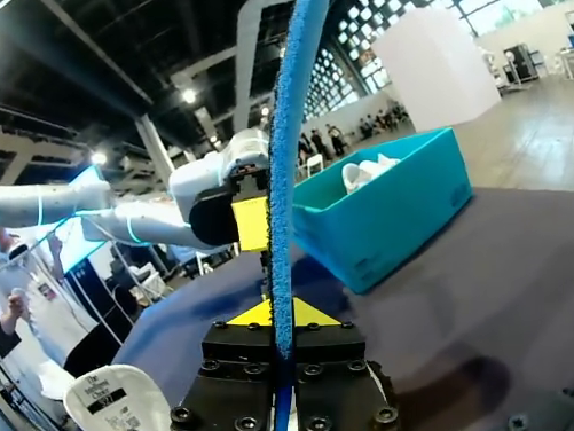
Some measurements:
Which has the lower depth value, pixel 301,208 or pixel 100,303? That's pixel 301,208.
Let me know the depth of pixel 158,54. I'd estimate 4.24 meters.
Which of pixel 446,85 and pixel 248,365 is at the greater distance from the camera? Pixel 446,85 lies farther out.
